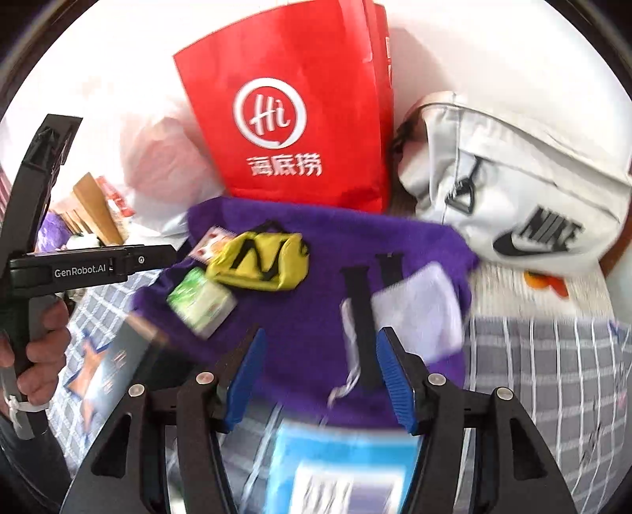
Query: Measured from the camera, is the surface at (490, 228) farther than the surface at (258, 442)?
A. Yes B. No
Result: A
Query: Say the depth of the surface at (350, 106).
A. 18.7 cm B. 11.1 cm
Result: A
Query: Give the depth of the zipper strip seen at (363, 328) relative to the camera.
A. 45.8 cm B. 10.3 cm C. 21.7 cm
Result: C
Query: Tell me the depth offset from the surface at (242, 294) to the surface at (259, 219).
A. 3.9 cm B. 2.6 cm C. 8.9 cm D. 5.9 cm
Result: D
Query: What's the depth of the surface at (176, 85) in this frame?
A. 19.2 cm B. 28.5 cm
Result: B
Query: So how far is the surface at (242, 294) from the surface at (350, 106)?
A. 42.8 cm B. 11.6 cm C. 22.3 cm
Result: C
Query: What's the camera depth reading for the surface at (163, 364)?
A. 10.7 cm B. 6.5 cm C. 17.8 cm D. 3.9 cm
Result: C
